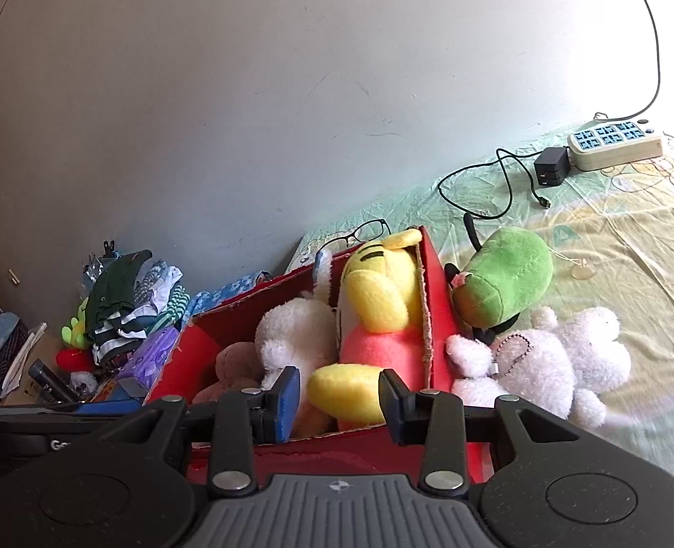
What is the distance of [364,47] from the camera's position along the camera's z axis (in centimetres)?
56.6

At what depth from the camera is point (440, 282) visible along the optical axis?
0.931 ft

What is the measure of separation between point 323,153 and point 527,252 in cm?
50.8

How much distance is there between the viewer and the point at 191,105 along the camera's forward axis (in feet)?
2.232

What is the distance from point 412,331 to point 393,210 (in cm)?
48.2

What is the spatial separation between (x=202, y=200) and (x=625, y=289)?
0.839 meters

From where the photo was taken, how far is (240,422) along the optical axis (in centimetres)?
7.8

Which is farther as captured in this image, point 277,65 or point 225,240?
point 225,240

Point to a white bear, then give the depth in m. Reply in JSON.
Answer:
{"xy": [558, 360], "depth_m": 0.207}

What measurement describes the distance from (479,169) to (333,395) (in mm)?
581

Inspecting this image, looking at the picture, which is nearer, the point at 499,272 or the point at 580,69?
the point at 499,272

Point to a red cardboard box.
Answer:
[437, 282]

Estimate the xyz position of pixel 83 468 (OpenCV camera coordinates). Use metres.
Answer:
(-0.048, 0.036, 0.048)

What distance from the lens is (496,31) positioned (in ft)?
1.626

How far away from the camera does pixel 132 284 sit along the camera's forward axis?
0.733 metres

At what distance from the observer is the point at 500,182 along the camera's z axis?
1.804ft

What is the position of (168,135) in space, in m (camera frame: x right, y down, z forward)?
(-0.385, -0.321, 0.728)

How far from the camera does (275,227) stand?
83.2 centimetres

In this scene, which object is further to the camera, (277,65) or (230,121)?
(230,121)

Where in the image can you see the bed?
(656,243)

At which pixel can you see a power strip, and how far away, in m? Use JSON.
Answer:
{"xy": [617, 138], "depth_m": 0.400}
